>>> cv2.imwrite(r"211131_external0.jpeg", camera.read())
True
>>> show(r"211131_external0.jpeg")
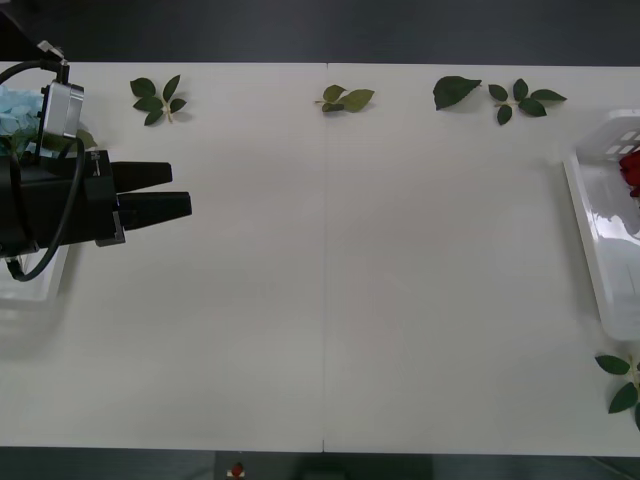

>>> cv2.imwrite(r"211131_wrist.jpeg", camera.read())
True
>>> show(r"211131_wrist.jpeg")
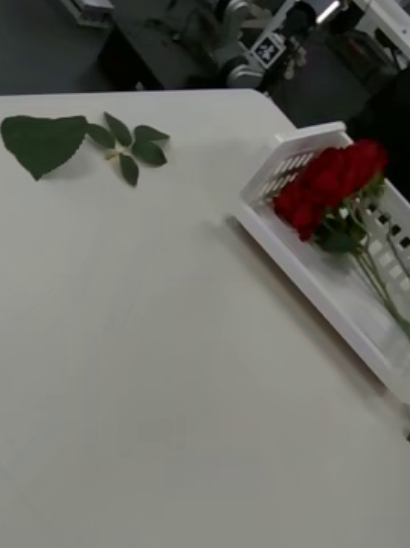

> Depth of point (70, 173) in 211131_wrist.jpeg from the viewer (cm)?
65.8 centimetres
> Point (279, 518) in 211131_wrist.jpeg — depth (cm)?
51.0 centimetres
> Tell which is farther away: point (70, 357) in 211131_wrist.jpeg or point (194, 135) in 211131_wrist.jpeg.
point (194, 135) in 211131_wrist.jpeg
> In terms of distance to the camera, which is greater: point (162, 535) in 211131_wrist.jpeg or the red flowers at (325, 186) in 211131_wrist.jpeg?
the red flowers at (325, 186) in 211131_wrist.jpeg
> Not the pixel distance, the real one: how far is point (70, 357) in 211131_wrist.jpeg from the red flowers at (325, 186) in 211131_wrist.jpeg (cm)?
43.7 centimetres
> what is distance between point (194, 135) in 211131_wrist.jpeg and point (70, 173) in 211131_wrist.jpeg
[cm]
27.5 centimetres
